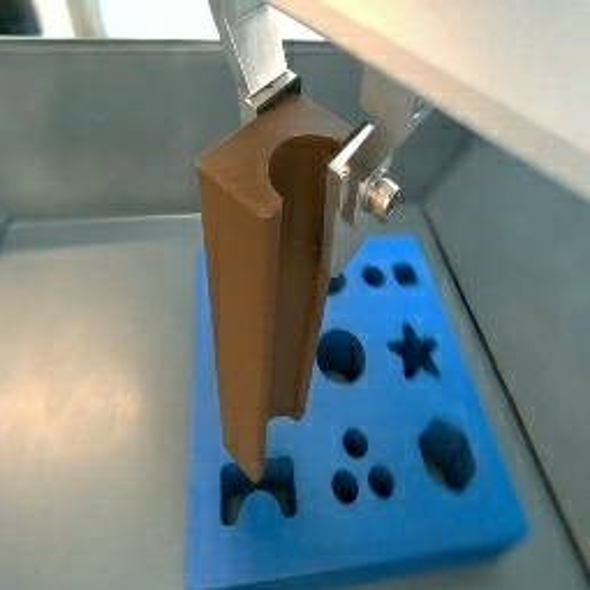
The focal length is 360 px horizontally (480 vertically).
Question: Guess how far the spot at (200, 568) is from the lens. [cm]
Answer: About 21.9 centimeters.

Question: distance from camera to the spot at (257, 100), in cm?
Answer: About 12.5 centimeters.

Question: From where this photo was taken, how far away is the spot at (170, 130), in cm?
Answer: About 41.6 centimeters.

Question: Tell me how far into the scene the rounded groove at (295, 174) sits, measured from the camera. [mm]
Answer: About 129 millimeters.

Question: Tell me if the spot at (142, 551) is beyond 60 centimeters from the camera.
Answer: No.

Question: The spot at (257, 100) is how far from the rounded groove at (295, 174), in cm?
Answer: About 2.3 centimeters.

